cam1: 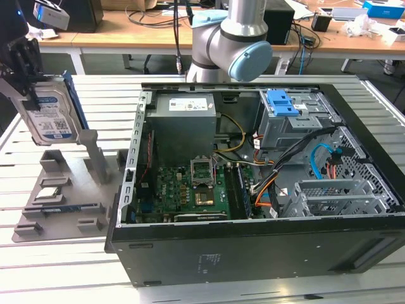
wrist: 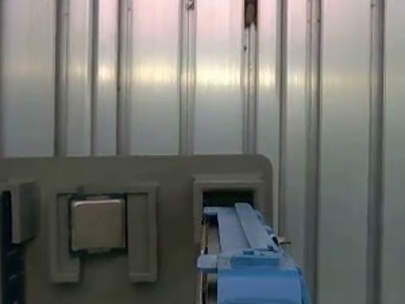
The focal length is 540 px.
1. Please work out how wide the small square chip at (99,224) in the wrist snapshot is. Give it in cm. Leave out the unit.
3.3
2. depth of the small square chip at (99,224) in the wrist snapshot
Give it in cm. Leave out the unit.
32.3
